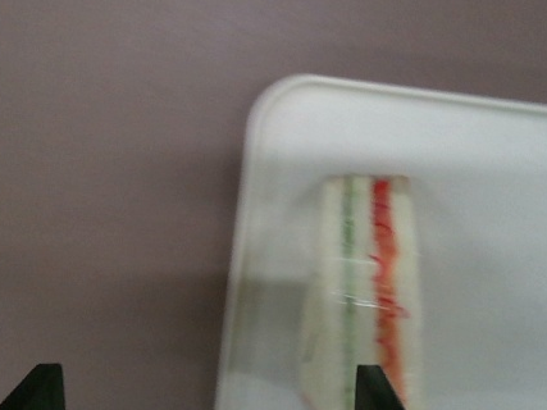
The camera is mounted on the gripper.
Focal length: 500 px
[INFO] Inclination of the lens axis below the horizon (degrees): 77
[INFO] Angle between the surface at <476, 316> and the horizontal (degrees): 1
